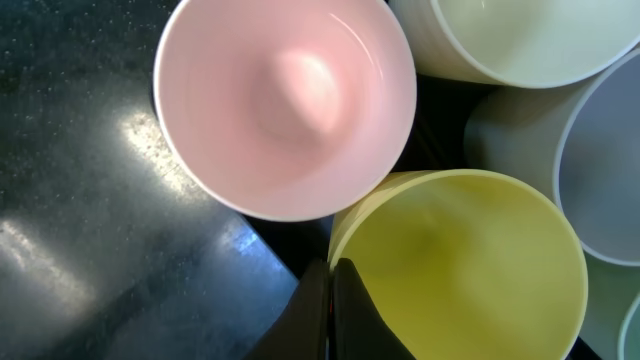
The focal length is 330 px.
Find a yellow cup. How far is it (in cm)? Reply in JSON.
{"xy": [458, 241], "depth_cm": 14.5}
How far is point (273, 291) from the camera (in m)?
0.204
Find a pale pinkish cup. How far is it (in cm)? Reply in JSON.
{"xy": [285, 73], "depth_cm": 15.9}
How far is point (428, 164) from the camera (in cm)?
18.6
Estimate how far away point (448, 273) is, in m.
0.148
